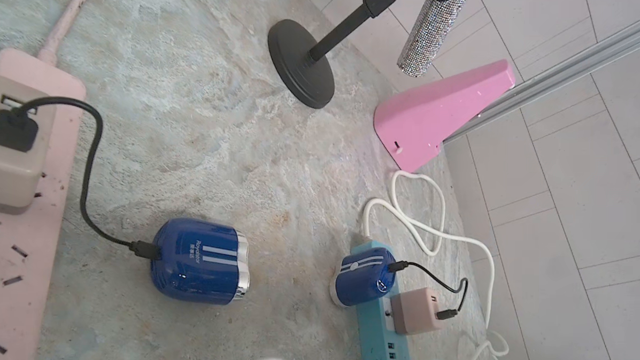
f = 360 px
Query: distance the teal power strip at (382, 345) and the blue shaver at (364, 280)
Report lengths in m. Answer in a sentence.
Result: Measured point to point, the teal power strip at (382, 345) and the blue shaver at (364, 280) are 0.08 m apart.
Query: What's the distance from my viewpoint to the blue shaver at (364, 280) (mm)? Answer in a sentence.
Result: Seen from the camera, the blue shaver at (364, 280) lies at a depth of 358 mm.
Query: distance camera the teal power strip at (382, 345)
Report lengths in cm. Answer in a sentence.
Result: The teal power strip at (382, 345) has a depth from the camera of 38 cm.
